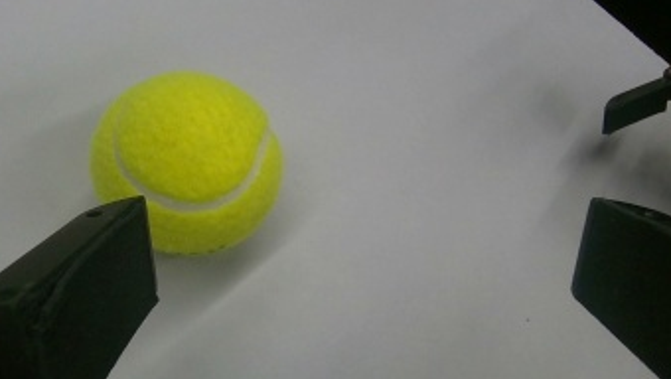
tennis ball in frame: true
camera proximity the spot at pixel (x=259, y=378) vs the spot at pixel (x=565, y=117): the spot at pixel (x=259, y=378)
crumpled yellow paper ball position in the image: not in this picture
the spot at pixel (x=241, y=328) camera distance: 167 mm
